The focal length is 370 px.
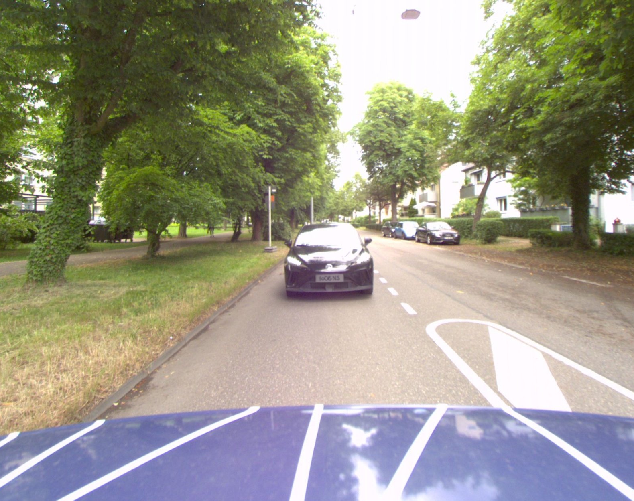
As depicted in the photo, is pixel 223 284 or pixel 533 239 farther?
pixel 533 239

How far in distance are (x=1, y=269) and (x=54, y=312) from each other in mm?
7271

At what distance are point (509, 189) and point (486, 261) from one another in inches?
815

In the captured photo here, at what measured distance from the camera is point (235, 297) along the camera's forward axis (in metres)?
7.93

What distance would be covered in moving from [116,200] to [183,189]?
2.57m

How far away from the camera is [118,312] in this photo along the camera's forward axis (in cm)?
586

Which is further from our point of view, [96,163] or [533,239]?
[533,239]

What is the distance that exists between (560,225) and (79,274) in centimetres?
2322

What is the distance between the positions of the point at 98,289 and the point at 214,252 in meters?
8.88

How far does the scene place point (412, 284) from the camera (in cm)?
925

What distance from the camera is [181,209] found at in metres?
10.2

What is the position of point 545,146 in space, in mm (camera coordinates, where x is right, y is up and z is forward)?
(6594, 3006, 10260)

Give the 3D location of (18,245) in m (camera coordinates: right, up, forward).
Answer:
(-13.82, 0.27, 17.06)

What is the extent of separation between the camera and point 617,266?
36.9 ft

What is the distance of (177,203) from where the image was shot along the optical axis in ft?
32.9

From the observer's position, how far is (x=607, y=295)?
24.9ft

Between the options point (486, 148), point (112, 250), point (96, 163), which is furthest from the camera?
point (112, 250)

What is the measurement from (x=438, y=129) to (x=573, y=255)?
7442mm

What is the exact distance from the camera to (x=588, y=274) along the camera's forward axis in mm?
10211

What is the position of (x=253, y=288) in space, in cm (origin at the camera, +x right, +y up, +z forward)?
(-160, -93, 938)

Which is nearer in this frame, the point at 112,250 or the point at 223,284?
the point at 223,284

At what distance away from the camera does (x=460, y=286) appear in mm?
8850

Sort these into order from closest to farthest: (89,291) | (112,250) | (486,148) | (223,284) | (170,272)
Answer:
1. (89,291)
2. (223,284)
3. (170,272)
4. (486,148)
5. (112,250)
